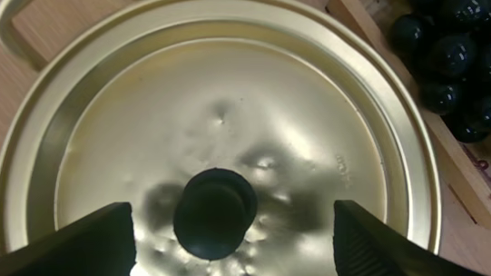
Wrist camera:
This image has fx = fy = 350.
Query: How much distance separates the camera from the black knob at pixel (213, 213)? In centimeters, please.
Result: Maybe 10.9 centimeters.
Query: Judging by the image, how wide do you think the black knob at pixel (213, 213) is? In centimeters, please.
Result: I'd say 2.4 centimeters.
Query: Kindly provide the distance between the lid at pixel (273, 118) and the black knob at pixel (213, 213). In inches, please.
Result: It comes to 1.8 inches.
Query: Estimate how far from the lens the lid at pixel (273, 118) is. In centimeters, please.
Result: The depth is 13.9 centimeters.
